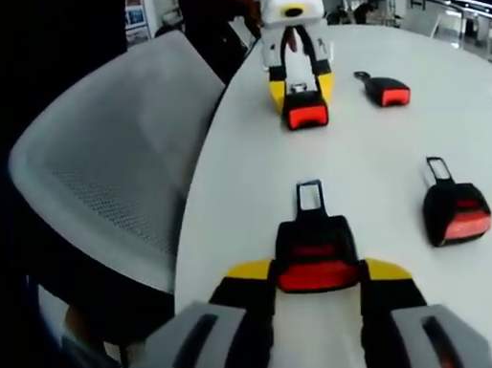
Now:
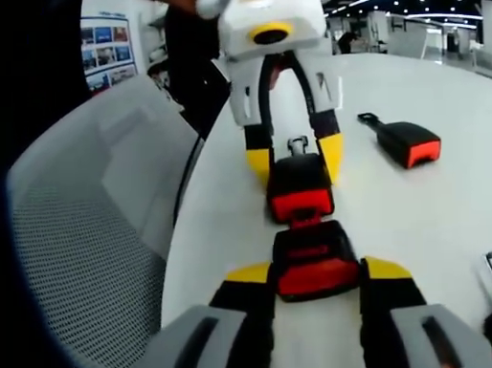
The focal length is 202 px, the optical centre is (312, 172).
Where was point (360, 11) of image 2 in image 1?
out of view
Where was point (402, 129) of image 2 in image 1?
[383, 80]
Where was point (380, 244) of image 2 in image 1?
[352, 143]
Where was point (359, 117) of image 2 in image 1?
[355, 73]
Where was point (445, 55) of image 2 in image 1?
[462, 39]
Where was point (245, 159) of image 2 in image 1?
[263, 96]
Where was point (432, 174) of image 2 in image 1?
[401, 114]
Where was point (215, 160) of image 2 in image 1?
[238, 98]
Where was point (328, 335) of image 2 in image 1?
[311, 186]
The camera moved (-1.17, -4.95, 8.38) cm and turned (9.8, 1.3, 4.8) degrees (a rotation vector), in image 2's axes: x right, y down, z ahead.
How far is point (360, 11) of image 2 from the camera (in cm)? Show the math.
Match in image 1: out of view, so can't triangulate
Depth ≈ 456.6 cm
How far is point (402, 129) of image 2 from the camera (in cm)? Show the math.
Match in image 1: (383, 80)
Lens distortion: too large to triangulate
Depth ≈ 20.6 cm
